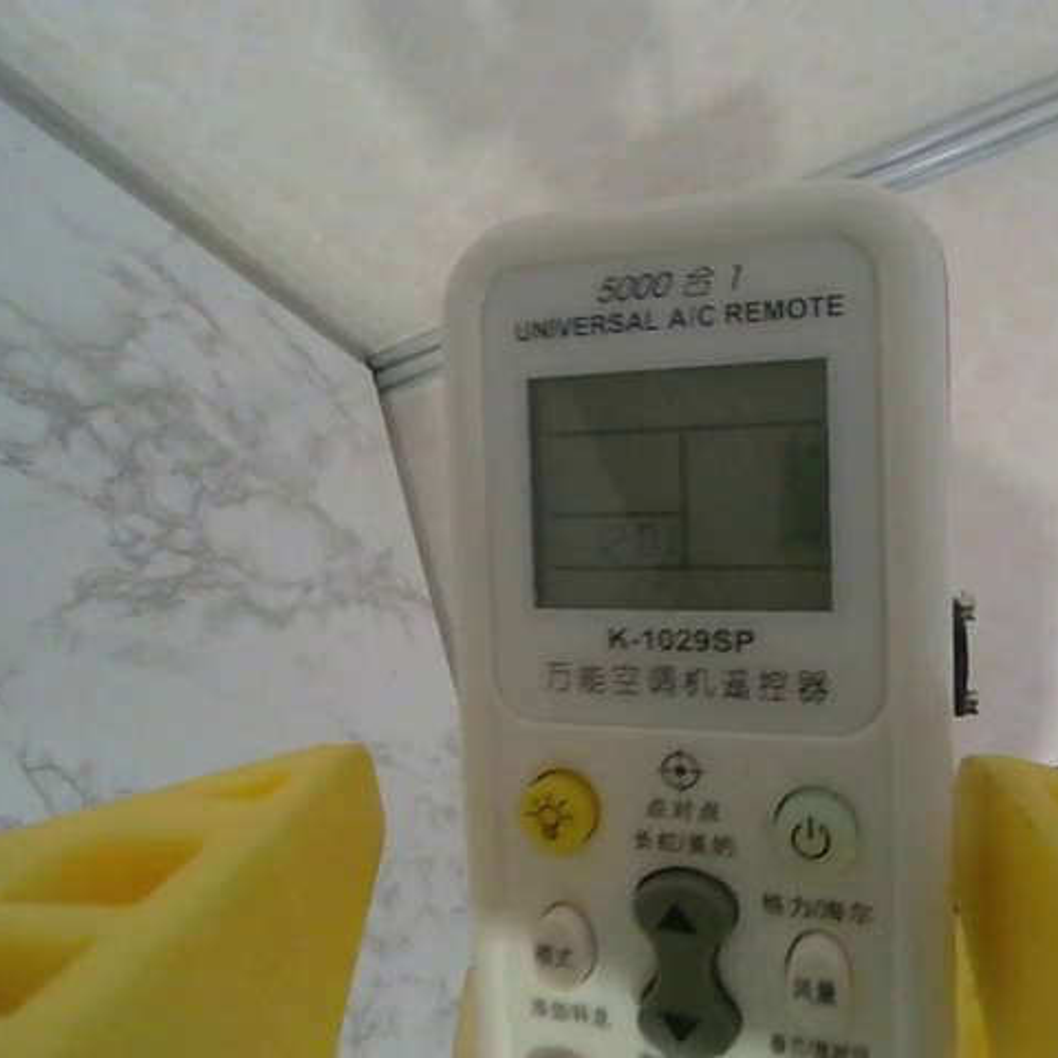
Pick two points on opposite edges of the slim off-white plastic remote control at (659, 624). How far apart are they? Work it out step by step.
Real size ~ 4.7 cm
Edge pixels: (460, 628), (949, 619)
Apparent size = sqrt((949 - 460)**2 + (628 - 619)**2) = 489 px
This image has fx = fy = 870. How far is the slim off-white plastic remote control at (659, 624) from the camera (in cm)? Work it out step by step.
Distance = focal length * real size / apparent size = 870 * 4.7 / 489 = 8.4 cm
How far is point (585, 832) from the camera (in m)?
0.08
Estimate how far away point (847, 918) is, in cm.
7.8
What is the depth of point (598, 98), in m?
0.60
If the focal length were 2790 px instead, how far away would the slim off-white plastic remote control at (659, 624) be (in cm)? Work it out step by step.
Distance = focal length * real size / apparent size = 2790 * 4.7 / 489 = 26.8 cm
